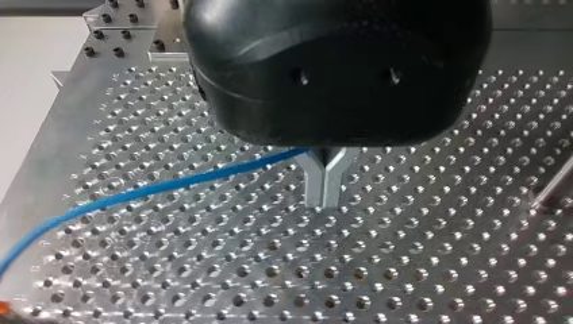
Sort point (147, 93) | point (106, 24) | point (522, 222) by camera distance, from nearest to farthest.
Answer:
point (522, 222)
point (147, 93)
point (106, 24)

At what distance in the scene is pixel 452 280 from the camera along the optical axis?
0.910ft

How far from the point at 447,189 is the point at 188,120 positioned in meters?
0.23

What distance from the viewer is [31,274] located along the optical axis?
28.5 centimetres

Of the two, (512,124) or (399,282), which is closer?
(399,282)

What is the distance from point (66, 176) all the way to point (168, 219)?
0.10 meters

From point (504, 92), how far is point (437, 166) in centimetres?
11.8

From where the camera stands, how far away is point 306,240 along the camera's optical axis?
29.7 cm

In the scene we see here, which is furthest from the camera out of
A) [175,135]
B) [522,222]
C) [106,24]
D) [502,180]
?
[106,24]

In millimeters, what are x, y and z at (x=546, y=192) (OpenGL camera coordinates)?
(187, -16, -300)

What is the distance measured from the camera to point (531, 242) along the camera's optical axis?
29.4cm

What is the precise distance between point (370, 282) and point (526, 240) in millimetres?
118

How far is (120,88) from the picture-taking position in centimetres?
39.8

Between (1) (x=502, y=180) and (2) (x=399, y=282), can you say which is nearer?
(2) (x=399, y=282)

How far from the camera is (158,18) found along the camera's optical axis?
1.525 ft

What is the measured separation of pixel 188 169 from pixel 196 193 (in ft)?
0.09

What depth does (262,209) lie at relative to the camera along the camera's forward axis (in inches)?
12.43

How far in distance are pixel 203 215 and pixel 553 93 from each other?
33.7 centimetres

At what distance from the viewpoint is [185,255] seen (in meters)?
0.29

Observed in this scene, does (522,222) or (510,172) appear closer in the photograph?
(522,222)

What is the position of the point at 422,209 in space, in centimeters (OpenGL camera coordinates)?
(10.0, -3.0, -31.2)

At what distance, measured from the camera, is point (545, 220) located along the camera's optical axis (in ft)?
1.00

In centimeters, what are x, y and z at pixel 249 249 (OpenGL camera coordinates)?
(-2.9, -5.7, -29.8)
